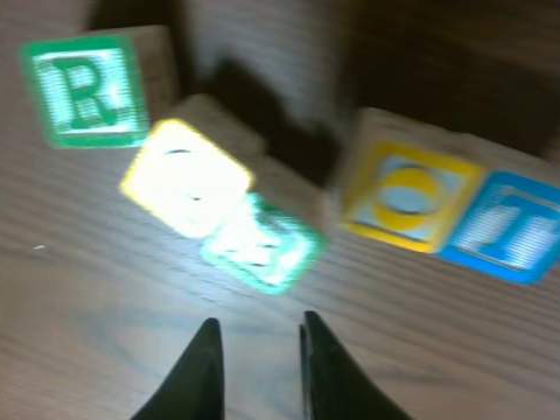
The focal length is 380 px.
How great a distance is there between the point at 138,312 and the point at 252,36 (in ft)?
0.45

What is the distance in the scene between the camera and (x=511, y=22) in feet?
0.36

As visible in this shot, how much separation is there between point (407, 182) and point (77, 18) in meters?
0.11

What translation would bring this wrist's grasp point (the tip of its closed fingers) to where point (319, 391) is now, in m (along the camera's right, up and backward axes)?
(0.015, 0.000, 0.022)

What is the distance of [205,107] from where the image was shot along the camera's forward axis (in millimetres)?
118

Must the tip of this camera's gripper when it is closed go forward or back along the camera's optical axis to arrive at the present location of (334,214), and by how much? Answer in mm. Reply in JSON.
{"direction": "forward", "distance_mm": 50}

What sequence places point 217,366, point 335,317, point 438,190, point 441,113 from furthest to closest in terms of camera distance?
point 335,317 → point 441,113 → point 438,190 → point 217,366

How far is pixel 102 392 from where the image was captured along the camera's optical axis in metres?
0.22

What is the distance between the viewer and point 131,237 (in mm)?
158

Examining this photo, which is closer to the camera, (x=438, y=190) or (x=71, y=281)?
(x=438, y=190)

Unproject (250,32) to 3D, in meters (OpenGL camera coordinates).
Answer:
(-0.009, 0.055, -0.116)

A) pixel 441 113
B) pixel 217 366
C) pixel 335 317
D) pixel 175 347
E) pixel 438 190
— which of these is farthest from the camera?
pixel 175 347

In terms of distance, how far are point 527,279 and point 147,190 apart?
0.12 metres

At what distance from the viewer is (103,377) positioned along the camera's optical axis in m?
0.21

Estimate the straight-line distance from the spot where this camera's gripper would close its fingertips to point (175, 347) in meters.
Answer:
0.11

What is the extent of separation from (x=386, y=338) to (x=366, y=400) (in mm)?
124

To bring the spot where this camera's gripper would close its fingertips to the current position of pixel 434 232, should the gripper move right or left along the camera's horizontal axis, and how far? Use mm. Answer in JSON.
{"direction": "right", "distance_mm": 50}

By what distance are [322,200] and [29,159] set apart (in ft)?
0.38

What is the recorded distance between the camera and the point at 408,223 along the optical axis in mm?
109

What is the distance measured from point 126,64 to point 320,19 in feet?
0.19

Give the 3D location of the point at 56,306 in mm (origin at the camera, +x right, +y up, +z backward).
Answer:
(-114, -49, -184)

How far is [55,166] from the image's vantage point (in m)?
0.14

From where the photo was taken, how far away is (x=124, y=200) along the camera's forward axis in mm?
149

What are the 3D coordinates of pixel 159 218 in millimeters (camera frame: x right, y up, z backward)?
(-50, -4, -152)

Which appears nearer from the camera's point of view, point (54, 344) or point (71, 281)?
point (71, 281)

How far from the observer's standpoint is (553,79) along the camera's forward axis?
116 mm

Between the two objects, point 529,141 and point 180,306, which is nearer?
point 529,141
